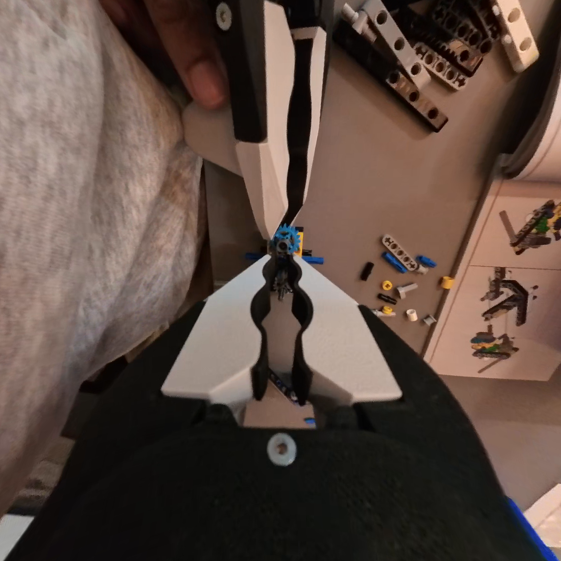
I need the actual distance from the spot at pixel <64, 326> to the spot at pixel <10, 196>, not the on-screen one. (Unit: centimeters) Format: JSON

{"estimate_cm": 5.0}

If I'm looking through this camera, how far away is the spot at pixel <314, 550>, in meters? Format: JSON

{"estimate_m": 0.039}

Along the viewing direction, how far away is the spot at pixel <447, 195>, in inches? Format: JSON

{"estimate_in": 6.9}

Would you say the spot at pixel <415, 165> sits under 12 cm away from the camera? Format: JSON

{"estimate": false}

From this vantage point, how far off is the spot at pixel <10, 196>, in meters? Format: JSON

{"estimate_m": 0.065}

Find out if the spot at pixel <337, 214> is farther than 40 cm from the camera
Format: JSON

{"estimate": false}

